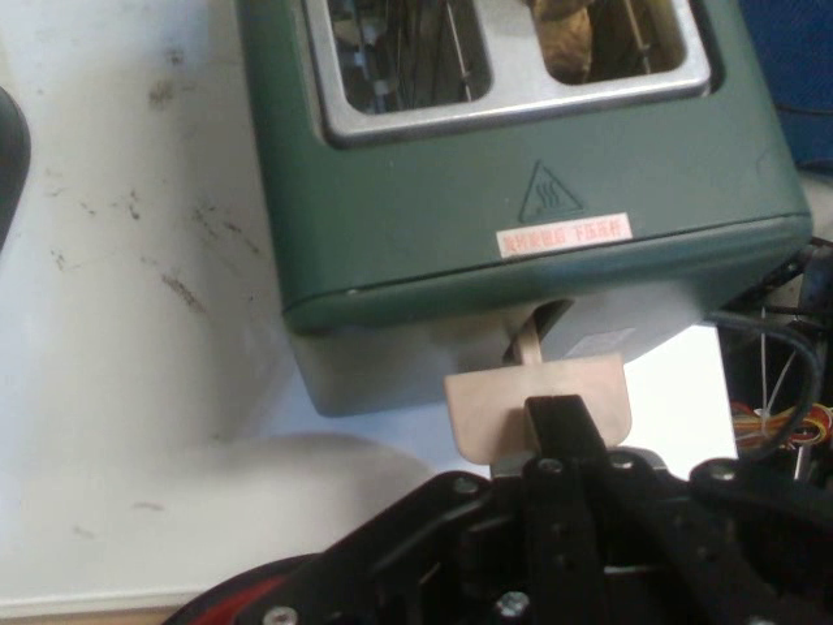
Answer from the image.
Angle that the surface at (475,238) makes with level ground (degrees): 3°
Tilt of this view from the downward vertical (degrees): 16°
